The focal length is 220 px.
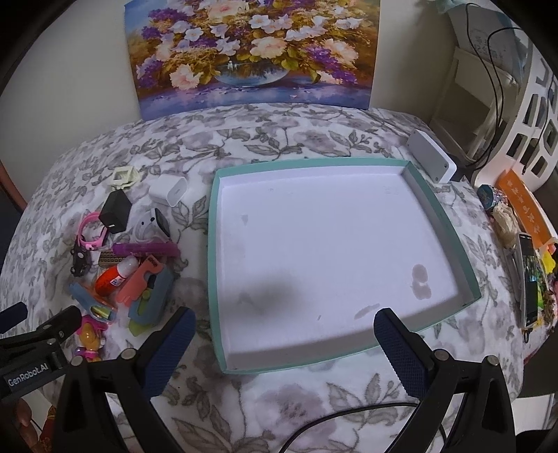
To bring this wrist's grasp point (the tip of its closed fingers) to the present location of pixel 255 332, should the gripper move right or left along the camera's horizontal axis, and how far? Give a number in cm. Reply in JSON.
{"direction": "left", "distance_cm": 2.6}

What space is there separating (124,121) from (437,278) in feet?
2.66

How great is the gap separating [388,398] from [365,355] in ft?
0.18

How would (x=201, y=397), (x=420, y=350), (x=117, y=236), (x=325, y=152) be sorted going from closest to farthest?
1. (x=420, y=350)
2. (x=201, y=397)
3. (x=117, y=236)
4. (x=325, y=152)

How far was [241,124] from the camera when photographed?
14.25 inches

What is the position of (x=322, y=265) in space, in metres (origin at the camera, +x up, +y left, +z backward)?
(-0.021, -0.040, -0.217)

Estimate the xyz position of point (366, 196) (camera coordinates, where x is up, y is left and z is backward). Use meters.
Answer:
(0.066, -0.113, -0.267)

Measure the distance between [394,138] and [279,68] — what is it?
0.951 ft

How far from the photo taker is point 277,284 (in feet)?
0.68

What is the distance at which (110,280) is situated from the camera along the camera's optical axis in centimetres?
18.1

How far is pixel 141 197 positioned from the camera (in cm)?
27.2

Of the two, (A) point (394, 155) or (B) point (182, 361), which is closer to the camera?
(B) point (182, 361)

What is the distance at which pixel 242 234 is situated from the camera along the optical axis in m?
0.24

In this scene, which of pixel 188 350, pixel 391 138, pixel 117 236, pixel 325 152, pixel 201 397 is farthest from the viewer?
pixel 391 138

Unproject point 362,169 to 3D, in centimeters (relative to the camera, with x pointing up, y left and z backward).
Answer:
(10.9, -11.6, -28.1)

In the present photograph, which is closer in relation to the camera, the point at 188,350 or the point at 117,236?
the point at 188,350

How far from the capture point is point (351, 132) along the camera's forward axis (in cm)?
34.4

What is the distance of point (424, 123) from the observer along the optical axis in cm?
42.2

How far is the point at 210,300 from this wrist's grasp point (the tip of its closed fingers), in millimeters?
78

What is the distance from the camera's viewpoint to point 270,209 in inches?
9.95

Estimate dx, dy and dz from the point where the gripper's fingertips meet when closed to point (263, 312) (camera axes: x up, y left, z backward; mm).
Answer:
(-26, 19, -65)

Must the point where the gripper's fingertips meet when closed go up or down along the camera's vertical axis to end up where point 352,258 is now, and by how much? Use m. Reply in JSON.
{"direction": "up", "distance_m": 0.022}

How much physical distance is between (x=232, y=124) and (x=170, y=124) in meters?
0.17

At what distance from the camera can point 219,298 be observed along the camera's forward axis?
0.654 feet

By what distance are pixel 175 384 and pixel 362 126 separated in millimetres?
507

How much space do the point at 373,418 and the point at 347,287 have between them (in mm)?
139

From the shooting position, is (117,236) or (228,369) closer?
(228,369)
